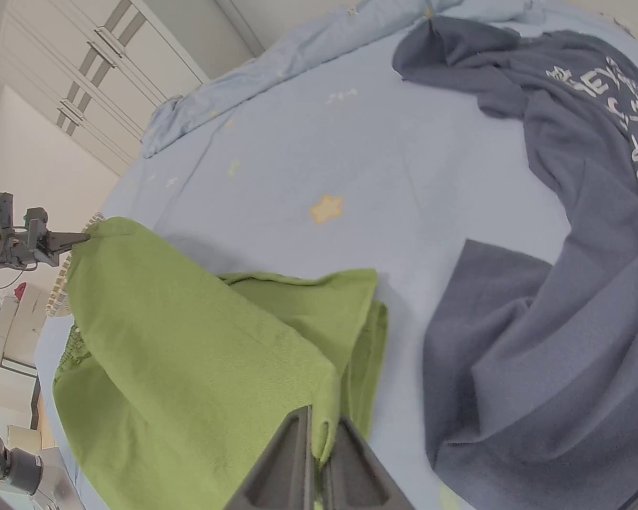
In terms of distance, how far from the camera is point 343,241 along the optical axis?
8.02 inches

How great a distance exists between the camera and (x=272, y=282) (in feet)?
0.67

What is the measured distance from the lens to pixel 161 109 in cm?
93.4

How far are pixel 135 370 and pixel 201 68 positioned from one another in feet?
4.56

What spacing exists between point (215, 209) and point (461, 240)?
0.30 meters

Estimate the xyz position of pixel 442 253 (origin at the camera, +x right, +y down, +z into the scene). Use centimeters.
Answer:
(8.5, -0.2, 16.1)

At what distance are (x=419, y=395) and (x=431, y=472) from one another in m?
0.04

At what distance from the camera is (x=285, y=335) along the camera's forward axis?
0.442 ft

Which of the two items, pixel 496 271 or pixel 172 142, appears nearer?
pixel 496 271

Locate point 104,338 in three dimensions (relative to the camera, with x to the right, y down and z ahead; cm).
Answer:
(-22.1, 8.0, 19.3)

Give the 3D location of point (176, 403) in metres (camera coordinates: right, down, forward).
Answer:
(-0.104, 0.105, 0.143)

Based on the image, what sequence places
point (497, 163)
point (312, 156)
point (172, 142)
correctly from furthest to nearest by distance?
1. point (172, 142)
2. point (312, 156)
3. point (497, 163)

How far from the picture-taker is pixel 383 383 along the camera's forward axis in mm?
133

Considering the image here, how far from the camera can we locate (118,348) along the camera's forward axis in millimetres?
183

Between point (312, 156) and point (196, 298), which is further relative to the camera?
point (312, 156)

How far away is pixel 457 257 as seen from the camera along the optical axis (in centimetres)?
15.5

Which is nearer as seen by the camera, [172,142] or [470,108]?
[470,108]

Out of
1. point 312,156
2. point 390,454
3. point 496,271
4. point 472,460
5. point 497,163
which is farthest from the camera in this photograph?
point 312,156

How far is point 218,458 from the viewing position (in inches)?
4.61

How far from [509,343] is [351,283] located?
0.10 meters

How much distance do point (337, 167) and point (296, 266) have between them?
122 millimetres

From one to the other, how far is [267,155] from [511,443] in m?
0.39

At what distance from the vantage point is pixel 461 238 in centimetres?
16.2
